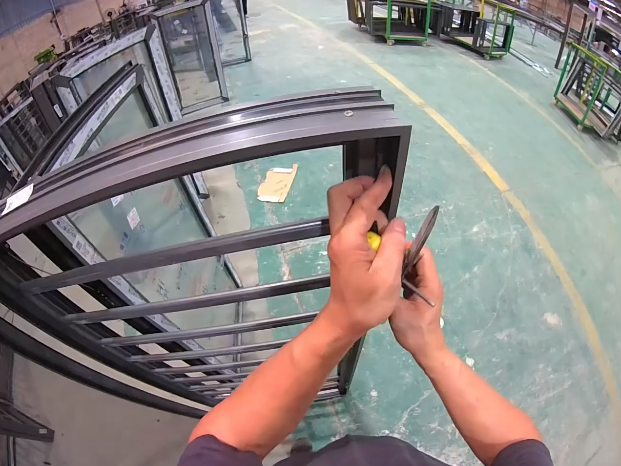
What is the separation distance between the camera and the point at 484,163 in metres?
2.052

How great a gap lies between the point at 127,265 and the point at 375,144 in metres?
0.343

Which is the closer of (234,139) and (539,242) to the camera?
(234,139)

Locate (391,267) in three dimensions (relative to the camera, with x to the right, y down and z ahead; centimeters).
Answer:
(7.2, 2.9, 25.9)

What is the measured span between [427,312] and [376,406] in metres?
1.179

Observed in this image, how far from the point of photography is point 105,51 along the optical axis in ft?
3.200

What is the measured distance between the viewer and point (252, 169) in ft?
7.429

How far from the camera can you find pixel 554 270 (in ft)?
5.315

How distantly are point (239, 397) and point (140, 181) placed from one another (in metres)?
0.250

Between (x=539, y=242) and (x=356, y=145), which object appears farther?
(x=539, y=242)

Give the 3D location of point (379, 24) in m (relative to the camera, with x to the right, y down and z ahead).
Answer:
(1.096, -3.267, 3.760)

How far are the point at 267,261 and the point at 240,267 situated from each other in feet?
0.614

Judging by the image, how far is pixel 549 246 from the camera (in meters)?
1.718

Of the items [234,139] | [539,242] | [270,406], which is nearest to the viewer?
[234,139]

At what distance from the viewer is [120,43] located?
3.397ft

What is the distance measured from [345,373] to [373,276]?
1.000 meters

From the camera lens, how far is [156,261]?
1.171ft

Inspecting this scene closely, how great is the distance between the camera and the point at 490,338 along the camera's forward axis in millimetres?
1419

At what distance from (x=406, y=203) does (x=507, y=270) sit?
815 mm

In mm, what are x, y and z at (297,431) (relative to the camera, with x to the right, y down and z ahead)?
(-52, 917, 1174)

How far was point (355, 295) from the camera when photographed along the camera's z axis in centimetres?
26.1

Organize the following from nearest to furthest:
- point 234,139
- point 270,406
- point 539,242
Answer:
point 234,139, point 270,406, point 539,242
